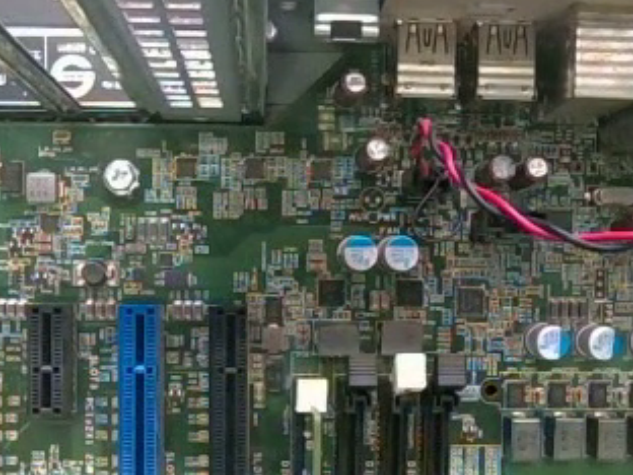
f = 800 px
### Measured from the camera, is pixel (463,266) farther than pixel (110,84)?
Yes.

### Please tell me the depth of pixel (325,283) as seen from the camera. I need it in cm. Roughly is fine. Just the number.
19

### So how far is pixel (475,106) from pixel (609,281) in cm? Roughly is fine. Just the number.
5

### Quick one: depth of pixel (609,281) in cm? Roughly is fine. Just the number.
20

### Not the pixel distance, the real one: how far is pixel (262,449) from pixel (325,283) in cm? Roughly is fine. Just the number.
4

